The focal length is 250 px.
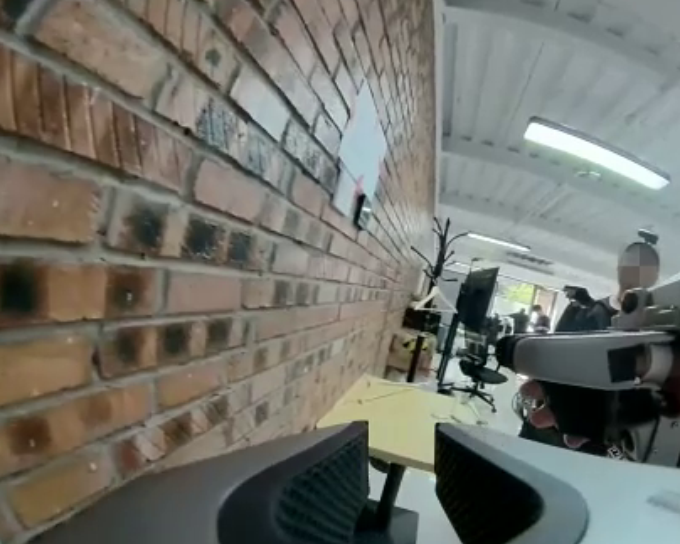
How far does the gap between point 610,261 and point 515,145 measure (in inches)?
123.27

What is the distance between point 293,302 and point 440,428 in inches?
17.55

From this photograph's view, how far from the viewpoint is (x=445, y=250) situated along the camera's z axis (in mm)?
1501

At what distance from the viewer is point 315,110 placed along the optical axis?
0.418 m

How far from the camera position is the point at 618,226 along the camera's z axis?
222.8 cm

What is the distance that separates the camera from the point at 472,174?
2902 millimetres

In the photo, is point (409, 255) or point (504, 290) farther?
point (504, 290)

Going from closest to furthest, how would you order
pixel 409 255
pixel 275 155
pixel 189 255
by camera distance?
1. pixel 189 255
2. pixel 275 155
3. pixel 409 255

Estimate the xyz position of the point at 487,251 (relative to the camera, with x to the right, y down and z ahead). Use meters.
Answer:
(2.619, -0.423, 4.082)

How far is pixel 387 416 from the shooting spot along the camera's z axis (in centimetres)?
85.6

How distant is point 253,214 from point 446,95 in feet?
7.372

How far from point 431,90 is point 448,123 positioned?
1163 mm

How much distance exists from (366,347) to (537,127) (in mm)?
1745

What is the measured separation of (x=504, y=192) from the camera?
2.998 metres

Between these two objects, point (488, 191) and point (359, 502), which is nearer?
point (359, 502)

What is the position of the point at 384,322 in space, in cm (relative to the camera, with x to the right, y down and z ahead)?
(27.9, 32.1, 157.7)

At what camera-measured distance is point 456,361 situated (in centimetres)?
297.3

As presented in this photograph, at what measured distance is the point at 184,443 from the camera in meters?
0.284

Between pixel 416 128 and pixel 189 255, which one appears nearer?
pixel 189 255

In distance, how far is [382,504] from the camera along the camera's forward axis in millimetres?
895

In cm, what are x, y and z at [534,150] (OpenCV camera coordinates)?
(183.1, -127.8, 195.2)

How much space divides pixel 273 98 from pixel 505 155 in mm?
2694

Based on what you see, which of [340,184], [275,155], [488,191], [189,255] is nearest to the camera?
[189,255]
